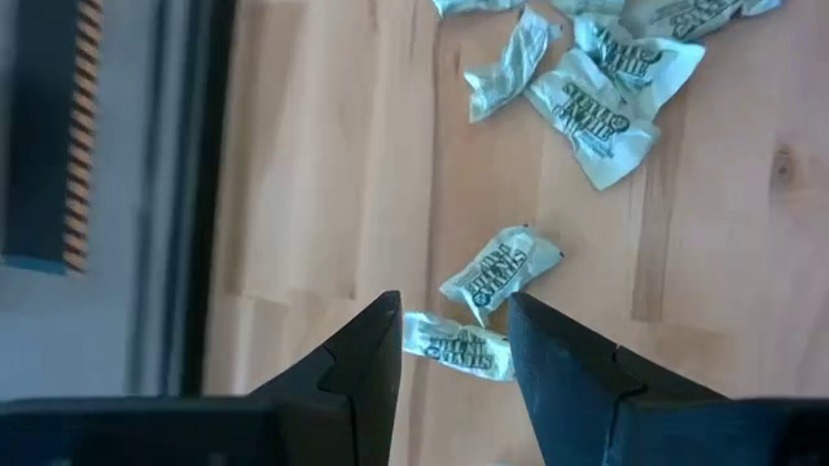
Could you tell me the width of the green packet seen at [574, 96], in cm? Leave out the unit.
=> 2.7
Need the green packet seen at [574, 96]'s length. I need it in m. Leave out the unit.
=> 0.055
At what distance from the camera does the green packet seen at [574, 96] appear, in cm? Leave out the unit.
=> 17.9
